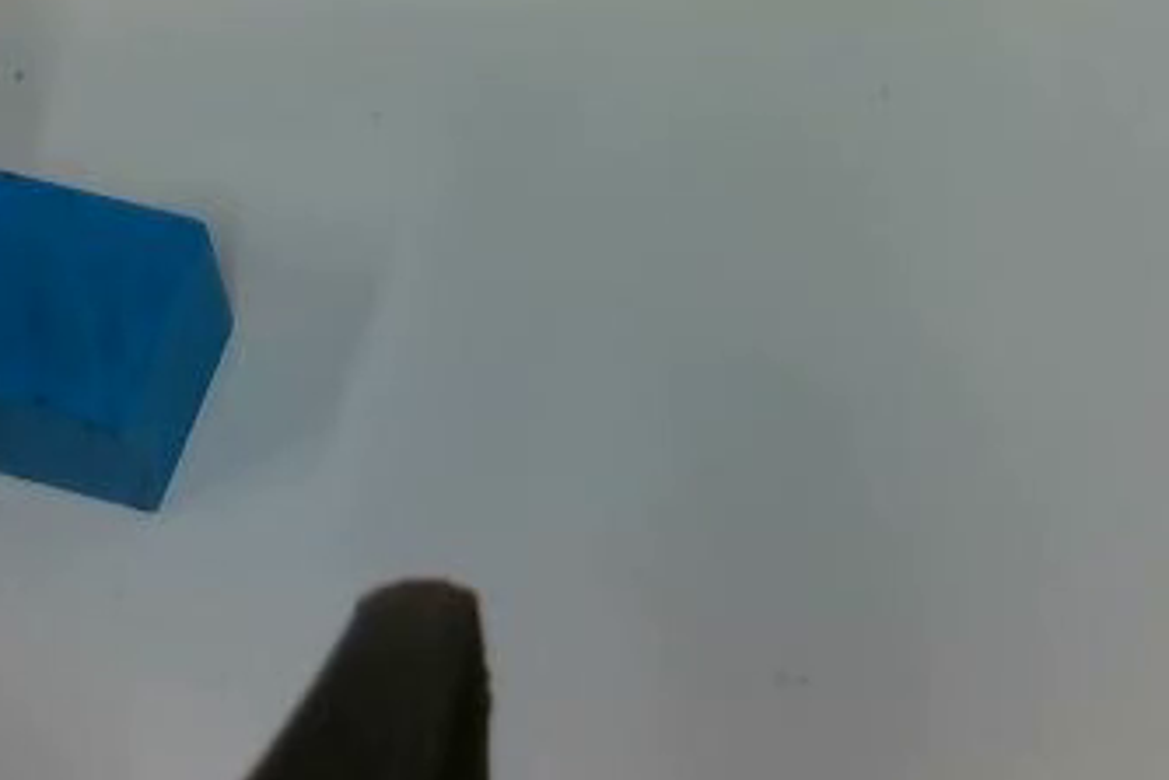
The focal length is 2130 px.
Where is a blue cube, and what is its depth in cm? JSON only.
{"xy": [75, 320], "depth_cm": 43.5}
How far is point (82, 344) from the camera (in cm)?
43.2
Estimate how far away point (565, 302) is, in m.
0.49
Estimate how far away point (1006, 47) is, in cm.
53.4
